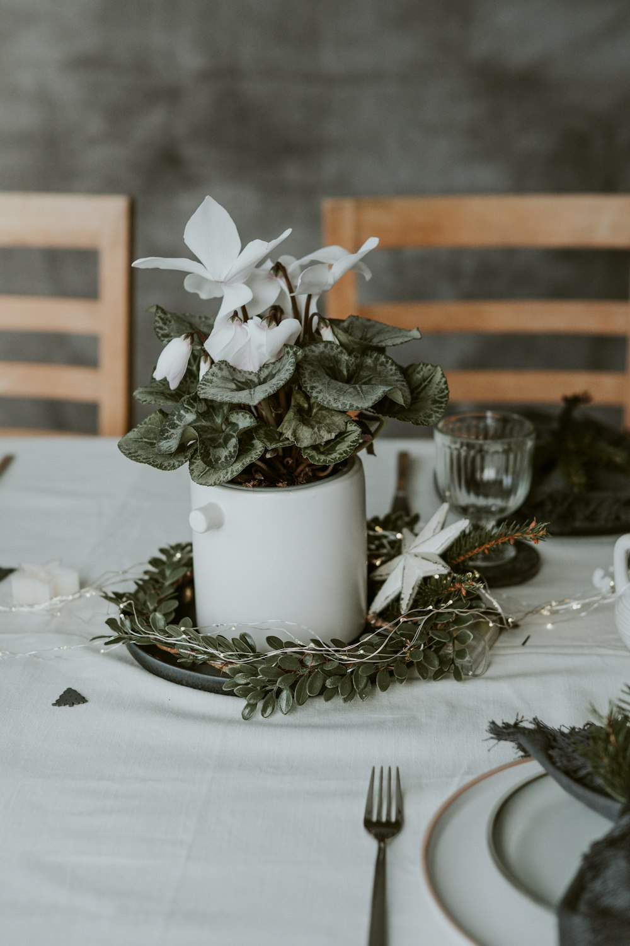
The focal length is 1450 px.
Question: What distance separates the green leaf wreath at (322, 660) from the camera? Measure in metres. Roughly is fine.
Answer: roughly 1.05 m

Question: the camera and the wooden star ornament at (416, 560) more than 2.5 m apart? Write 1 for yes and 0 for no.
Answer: 0

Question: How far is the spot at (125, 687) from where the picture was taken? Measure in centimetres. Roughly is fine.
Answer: roughly 108 cm

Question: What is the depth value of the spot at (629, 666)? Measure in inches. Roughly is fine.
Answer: roughly 44 in

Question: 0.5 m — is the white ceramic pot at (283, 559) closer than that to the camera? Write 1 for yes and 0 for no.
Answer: 0

